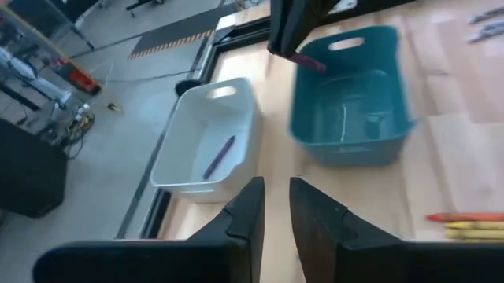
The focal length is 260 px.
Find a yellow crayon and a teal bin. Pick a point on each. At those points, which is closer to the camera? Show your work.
Yellow crayon: pixel (485, 225), depth ≈ 25.3 cm
Teal bin: pixel (352, 125), depth ≈ 38.1 cm
Compare the depths: 25.3 < 38.1
Closer to the camera: yellow crayon
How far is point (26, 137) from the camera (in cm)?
203.8
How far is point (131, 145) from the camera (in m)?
2.064
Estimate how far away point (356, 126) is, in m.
0.377
